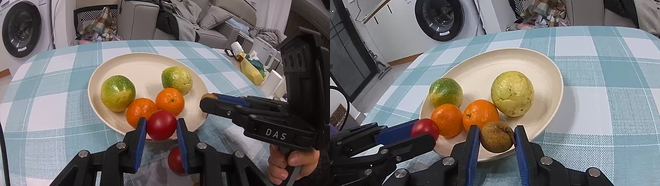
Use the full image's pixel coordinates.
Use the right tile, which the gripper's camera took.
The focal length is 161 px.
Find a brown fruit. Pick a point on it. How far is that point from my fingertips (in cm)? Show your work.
Where the fingertips would meet: pixel (498, 136), depth ~ 12.9 cm
Brown fruit: pixel (496, 137), depth ~ 11.0 cm
Forward = object depth - fingertip depth = 11.0 - 12.9 = -1.9 cm
Right of the fingertips ~ -0.1 cm
Down from the fingertips ~ -0.4 cm
Distance = sqrt(forward**2 + right**2 + down**2) = sqrt((-1.9)**2 + (-0.1)**2 + (-0.4)**2) = 1.9 cm
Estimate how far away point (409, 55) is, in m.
1.706
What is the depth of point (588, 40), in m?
0.263
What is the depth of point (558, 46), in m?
0.276
